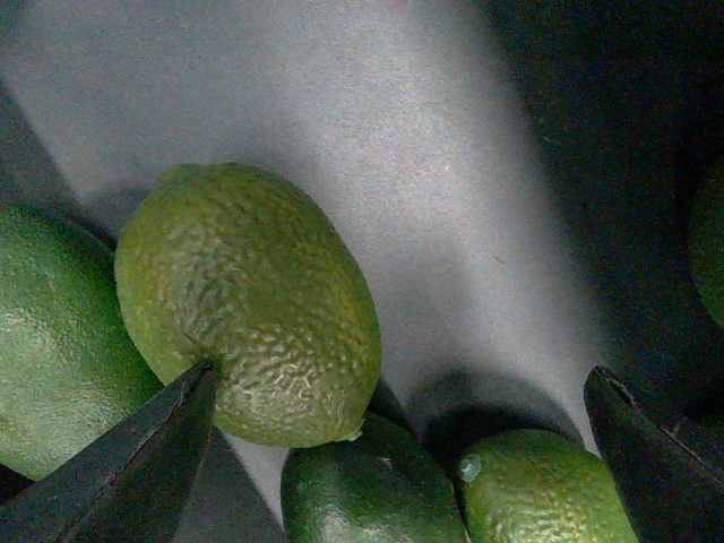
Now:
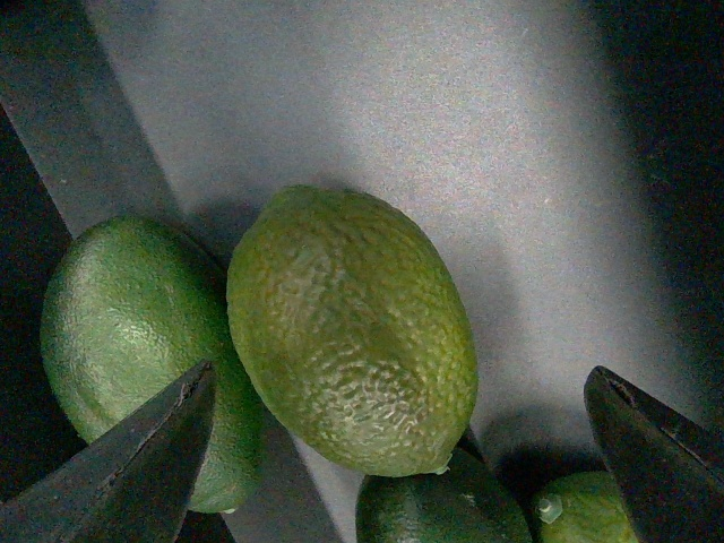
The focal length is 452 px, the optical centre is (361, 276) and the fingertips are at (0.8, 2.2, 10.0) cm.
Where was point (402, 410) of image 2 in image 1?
[290, 373]
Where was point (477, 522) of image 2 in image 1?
[395, 483]
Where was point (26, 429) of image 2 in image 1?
out of view
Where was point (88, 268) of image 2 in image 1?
out of view
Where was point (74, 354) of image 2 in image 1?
out of view
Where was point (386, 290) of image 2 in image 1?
[263, 255]
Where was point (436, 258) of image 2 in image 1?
[321, 223]
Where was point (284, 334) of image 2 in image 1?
[161, 307]
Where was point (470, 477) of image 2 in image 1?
[386, 441]
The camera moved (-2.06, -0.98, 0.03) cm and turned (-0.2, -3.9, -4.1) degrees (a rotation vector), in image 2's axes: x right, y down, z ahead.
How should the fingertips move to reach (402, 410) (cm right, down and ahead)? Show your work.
Match in image 1: (290, 373)
Lens distortion: small
With the camera's turn undone = (290, 373) rotated by (0.2, 3.9, 4.1) degrees = (315, 366)
Shift in x = 315 - 402 = -87 px
Pixels from centre = 315 - 361 = -46 px
Depth = (focal length * move right - pixels from centre * move ahead) / shift = (452 * (-2.06) - (-46) * 0.03) / (-87) = (-931.12 - (-1.38)) / (-87) = -929.74 / (-87) = 10.7 cm
Right of the camera = (x - centre x) * depth / focal length = (402 - 361) * 10.7 / 452 = 1.0 cm
Down from the camera = (y - centre y) * depth / focal length = (410 - 276) * 10.7 / 452 = 3.2 cm
From the fingertips = (right, down, depth) - fingertips = (1.0, 3.2, 10.7) - (0.8, 2.2, 10.0) = (0.2, 1.0, 0.7) cm
Between the fingers? maybe
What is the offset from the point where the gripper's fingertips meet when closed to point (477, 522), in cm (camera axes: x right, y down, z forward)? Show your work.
Match in image 1: (395, 483)
Lens distortion: small
With the camera's turn undone = (395, 483) rotated by (0.2, 3.9, 4.1) degrees = (411, 485)
Shift in x = 411 - 477 = -66 px
Pixels from centre = 411 - 361 = 50 px
Depth = (focal length * move right - pixels from centre * move ahead) / shift = (452 * (-2.06) - 50 * 0.03) / (-66) = (-931.12 - 1.5) / (-66) = -932.62 / (-66) = 14.1 cm
Right of the camera = (x - centre x) * depth / focal length = (477 - 361) * 14.1 / 452 = 3.6 cm
Down from the camera = (y - centre y) * depth / focal length = (522 - 276) * 14.1 / 452 = 7.7 cm
From the fingertips = (right, down, depth) - fingertips = (3.6, 7.7, 14.1) - (0.8, 2.2, 10.0) = (2.8, 5.5, 4.1) cm
Between the fingers? no
